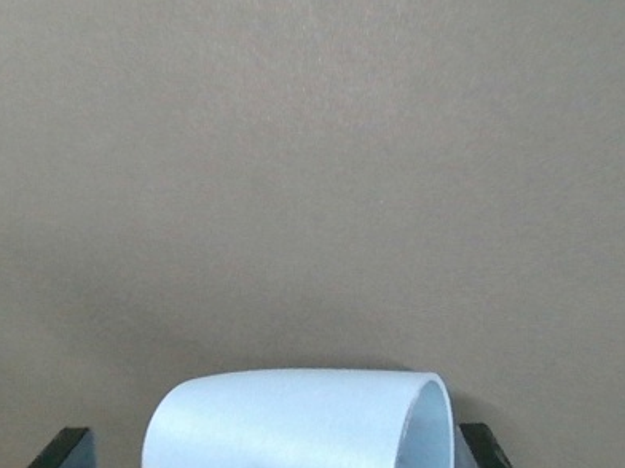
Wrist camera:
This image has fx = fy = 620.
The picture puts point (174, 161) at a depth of 303 millimeters.
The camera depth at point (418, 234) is 257 millimeters.
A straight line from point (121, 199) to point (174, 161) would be 36 millimeters long.
